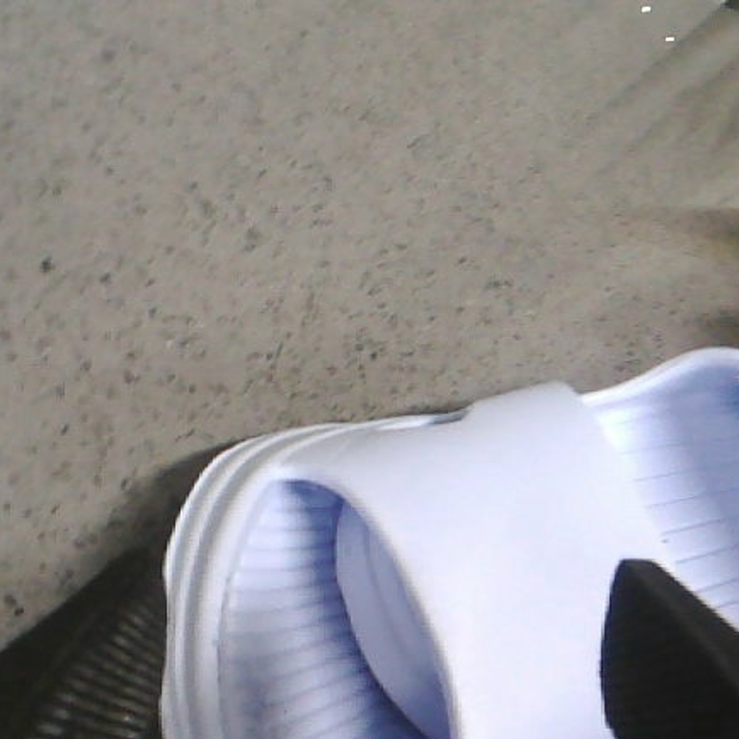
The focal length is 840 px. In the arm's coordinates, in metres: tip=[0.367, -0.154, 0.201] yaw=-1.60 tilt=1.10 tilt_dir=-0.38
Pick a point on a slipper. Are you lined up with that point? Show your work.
Slipper: pixel (387, 586)
Where the gripper would land, going straight down: (231, 694)
Offset right in the image ≈ 0.031 m
Offset up in the image ≈ 0.027 m
Image right, in the arm's axes = (cos(yaw), sin(yaw)) = (cos(-1.60), sin(-1.60)) = (-0.029, -1.000)
Image up, in the arm's axes = (-sin(yaw), cos(yaw)) = (1.000, -0.029)
Move = offset right · image right + offset up · image up = 0.031 · (-0.029, -1.000) + 0.027 · (1.000, -0.029) = (0.026, -0.032) m
Target = tip + move = (0.367, -0.154) + (0.026, -0.032) = (0.393, -0.186) m
Length of the move = √(0.026² + (-0.032)²) = 0.041 m
Lined up (within 0.02 m)? 0.041 ≥ 0.02, so no
